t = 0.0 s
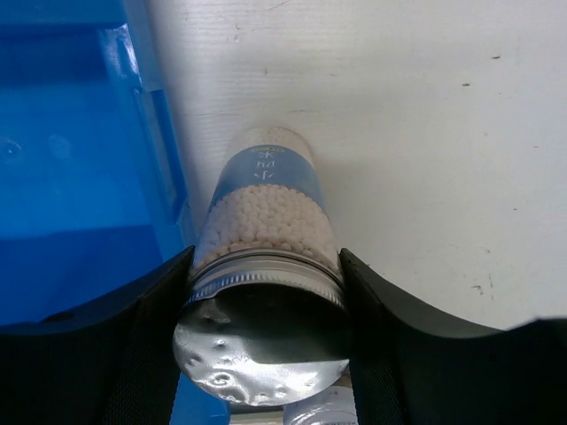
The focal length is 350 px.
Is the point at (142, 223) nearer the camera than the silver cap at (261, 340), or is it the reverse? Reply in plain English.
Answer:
The nearer to the camera, of the point at (142, 223) and the silver cap at (261, 340), is the silver cap at (261, 340).
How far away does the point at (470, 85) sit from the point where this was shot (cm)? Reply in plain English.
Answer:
From where the picture was taken, the point at (470, 85) is about 21.8 cm away.
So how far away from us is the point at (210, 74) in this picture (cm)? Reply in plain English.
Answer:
The point at (210, 74) sits 20.9 cm from the camera.
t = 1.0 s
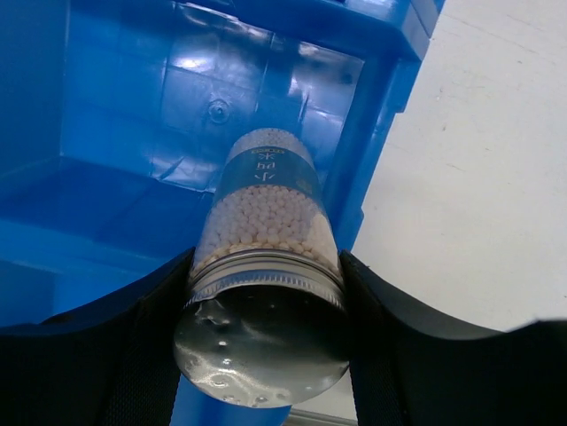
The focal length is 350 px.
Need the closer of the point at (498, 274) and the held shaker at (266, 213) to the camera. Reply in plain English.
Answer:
Comparing how far the point at (498, 274) and the held shaker at (266, 213) are from the camera, the nearer is the held shaker at (266, 213).
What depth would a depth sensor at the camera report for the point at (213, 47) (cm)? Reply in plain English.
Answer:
The estimated depth of the point at (213, 47) from the camera is 24.0 cm.
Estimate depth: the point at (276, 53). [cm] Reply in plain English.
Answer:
In camera coordinates, the point at (276, 53) has a depth of 24.3 cm.
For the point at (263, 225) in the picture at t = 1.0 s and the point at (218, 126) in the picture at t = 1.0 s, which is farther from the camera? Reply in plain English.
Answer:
Of the pair the point at (263, 225) in the picture at t = 1.0 s and the point at (218, 126) in the picture at t = 1.0 s, the one farther out is the point at (218, 126) in the picture at t = 1.0 s.
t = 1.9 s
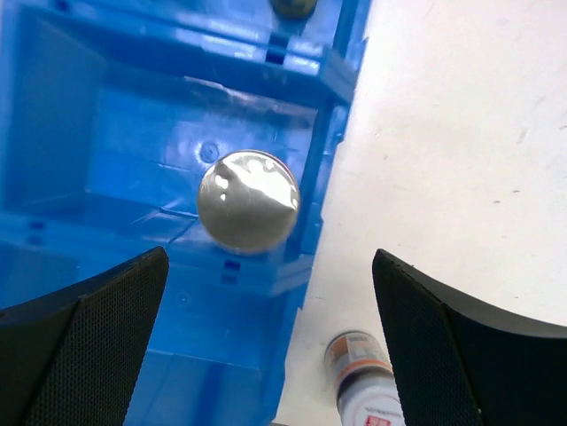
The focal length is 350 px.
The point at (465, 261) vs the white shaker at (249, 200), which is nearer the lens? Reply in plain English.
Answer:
In the depth comparison of the point at (465, 261) and the white shaker at (249, 200), the closer one is the white shaker at (249, 200).
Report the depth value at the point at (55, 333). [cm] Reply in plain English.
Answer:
The camera is separated from the point at (55, 333) by 7.7 cm.
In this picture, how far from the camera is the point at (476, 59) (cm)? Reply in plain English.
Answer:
The point at (476, 59) is at a depth of 33.1 cm.
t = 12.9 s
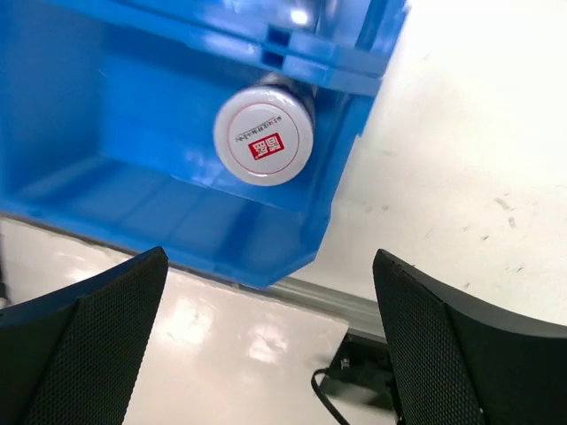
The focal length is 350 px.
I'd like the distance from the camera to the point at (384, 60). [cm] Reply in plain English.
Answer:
From where the picture was taken, the point at (384, 60) is about 21.8 cm away.
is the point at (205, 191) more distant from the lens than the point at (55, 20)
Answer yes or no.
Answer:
yes
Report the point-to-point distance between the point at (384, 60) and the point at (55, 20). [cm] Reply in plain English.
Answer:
The distance separating the point at (384, 60) and the point at (55, 20) is roughly 22.1 cm.
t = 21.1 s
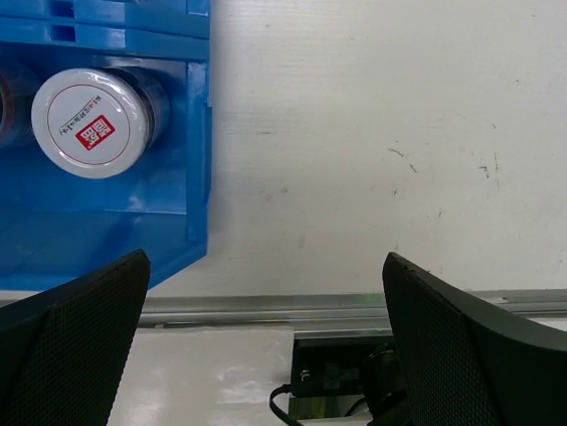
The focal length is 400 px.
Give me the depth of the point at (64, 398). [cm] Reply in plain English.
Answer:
The image puts the point at (64, 398) at a depth of 9.2 cm.
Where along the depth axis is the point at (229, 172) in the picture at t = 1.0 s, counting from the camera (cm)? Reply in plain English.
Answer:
From the lens, the point at (229, 172) in the picture at t = 1.0 s is about 16.1 cm away.
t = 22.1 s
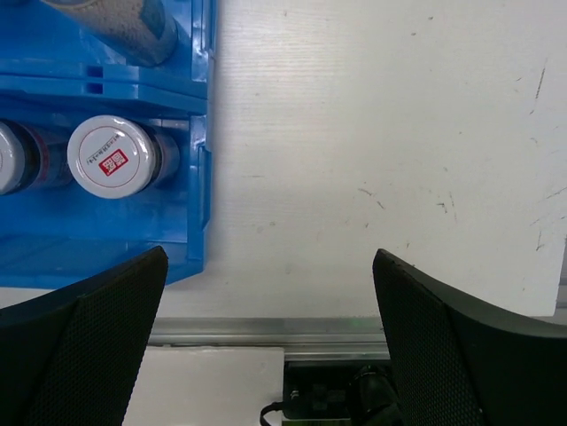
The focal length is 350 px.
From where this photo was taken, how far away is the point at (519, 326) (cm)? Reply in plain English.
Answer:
The range from the camera to the point at (519, 326) is 6.9 cm.
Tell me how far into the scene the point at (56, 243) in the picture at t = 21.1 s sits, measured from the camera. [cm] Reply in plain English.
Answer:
The distance from the camera to the point at (56, 243) in the picture at t = 21.1 s is 29.0 cm.
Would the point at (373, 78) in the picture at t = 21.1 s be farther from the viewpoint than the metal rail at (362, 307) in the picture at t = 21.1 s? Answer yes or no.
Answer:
no
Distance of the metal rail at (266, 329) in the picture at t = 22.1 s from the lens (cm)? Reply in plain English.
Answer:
The metal rail at (266, 329) in the picture at t = 22.1 s sits 39.0 cm from the camera.
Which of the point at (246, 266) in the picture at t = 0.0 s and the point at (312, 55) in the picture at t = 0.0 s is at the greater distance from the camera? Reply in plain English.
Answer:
Comparing how far the point at (246, 266) in the picture at t = 0.0 s and the point at (312, 55) in the picture at t = 0.0 s are from the camera, the farther is the point at (312, 55) in the picture at t = 0.0 s.
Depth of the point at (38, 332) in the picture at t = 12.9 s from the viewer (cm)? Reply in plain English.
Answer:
The z-distance from the camera to the point at (38, 332) in the picture at t = 12.9 s is 7.2 cm.
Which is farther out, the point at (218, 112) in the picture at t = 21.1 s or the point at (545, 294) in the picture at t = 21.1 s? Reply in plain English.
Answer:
Of the point at (218, 112) in the picture at t = 21.1 s and the point at (545, 294) in the picture at t = 21.1 s, the one with the larger depth is the point at (545, 294) in the picture at t = 21.1 s.
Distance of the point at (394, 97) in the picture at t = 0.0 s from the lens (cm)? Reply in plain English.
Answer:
The point at (394, 97) in the picture at t = 0.0 s sits 22.0 cm from the camera.
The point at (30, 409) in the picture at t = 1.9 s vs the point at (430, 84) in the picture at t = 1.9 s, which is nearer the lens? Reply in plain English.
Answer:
Looking at the point at (30, 409) in the picture at t = 1.9 s and the point at (430, 84) in the picture at t = 1.9 s, the camera sits closer to the point at (30, 409) in the picture at t = 1.9 s.
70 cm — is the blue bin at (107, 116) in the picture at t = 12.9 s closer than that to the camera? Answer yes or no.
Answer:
yes
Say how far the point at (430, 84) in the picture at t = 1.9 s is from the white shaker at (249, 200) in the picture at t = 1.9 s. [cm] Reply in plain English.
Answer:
The distance from the point at (430, 84) in the picture at t = 1.9 s to the white shaker at (249, 200) in the picture at t = 1.9 s is 24.5 cm.
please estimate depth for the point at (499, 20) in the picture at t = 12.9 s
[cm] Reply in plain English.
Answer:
Looking through the camera, the point at (499, 20) in the picture at t = 12.9 s is about 25.1 cm away.
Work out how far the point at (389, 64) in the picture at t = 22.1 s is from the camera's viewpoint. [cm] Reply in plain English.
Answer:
The camera is separated from the point at (389, 64) in the picture at t = 22.1 s by 34.2 cm.
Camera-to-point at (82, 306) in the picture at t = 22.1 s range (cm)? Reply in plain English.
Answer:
The image puts the point at (82, 306) in the picture at t = 22.1 s at a depth of 8.8 cm.
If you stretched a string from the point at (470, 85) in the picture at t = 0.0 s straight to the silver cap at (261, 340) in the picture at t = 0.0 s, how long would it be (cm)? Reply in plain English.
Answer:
The silver cap at (261, 340) in the picture at t = 0.0 s lies at a distance from the point at (470, 85) in the picture at t = 0.0 s of about 20.9 cm.
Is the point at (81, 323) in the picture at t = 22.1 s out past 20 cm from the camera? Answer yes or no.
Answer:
no
